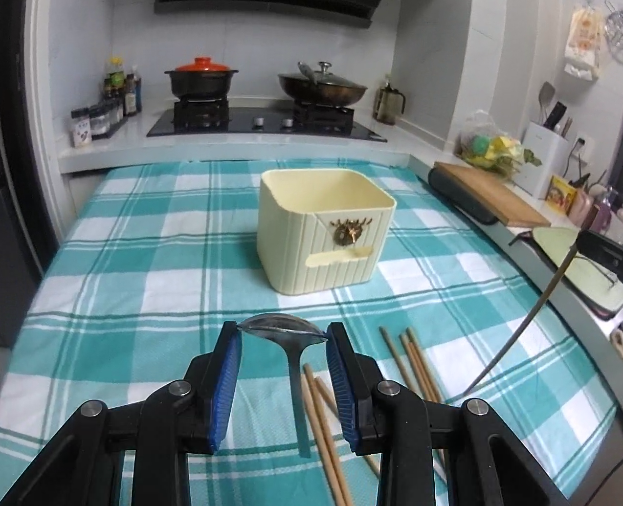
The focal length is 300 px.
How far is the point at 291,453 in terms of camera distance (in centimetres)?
22.4

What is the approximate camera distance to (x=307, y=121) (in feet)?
3.137

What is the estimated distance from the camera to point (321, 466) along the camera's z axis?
0.716 feet

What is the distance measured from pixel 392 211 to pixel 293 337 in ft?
0.971

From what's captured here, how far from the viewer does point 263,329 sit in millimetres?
112

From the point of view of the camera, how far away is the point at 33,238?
0.578m

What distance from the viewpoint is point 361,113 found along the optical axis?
1313mm

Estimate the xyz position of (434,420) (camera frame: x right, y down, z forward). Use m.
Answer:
(0.034, 0.044, 0.067)

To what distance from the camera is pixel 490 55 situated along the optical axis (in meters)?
0.788

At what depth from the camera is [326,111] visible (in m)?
0.959

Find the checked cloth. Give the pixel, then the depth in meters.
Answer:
[138, 273], 0.368 meters

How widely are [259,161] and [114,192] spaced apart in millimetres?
371

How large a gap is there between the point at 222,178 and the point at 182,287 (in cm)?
35.6

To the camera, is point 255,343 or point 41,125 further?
point 41,125

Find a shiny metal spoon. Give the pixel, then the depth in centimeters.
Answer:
(284, 339), 11.0 centimeters

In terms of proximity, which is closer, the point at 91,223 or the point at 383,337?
the point at 383,337

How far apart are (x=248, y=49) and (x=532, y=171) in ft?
3.831

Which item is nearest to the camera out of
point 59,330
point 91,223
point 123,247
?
point 59,330

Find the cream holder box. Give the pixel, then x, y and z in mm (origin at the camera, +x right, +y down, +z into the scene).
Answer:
[323, 233], at (14, -22, 344)

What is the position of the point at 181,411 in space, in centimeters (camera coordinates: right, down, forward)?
(-3.4, 4.2, 6.7)
